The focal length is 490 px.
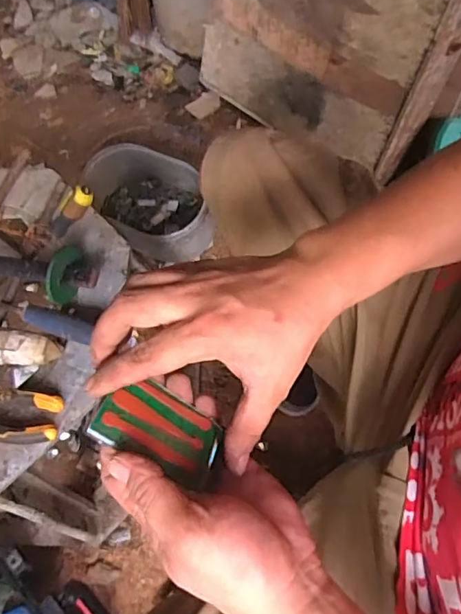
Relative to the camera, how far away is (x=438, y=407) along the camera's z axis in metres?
0.349

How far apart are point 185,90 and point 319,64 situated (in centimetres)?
43.9

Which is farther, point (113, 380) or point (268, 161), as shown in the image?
point (268, 161)

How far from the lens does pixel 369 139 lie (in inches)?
33.87

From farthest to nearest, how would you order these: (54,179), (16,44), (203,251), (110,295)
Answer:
1. (16,44)
2. (203,251)
3. (54,179)
4. (110,295)

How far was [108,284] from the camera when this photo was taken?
0.560m

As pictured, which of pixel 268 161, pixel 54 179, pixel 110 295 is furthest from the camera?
pixel 54 179

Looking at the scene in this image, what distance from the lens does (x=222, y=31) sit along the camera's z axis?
38.35 inches

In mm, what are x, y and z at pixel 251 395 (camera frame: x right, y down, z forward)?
(12, 50, 300)

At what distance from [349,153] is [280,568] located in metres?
0.798

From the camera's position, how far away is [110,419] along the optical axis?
293 millimetres

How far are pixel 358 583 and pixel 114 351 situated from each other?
0.792 ft

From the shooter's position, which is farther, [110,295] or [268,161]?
[110,295]

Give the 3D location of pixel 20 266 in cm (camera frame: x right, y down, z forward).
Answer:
(-24.3, -5.0, 56.0)

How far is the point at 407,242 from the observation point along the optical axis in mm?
309

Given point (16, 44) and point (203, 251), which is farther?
point (16, 44)

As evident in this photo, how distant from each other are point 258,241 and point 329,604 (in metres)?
0.296

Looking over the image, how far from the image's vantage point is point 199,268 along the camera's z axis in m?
0.301

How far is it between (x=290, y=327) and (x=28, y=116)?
1096 mm

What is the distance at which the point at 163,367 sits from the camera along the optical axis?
0.274 m

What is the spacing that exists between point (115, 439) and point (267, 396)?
91 millimetres

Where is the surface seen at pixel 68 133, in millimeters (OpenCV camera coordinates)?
(-364, -393, 1061)

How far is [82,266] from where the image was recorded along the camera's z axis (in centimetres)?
55.7
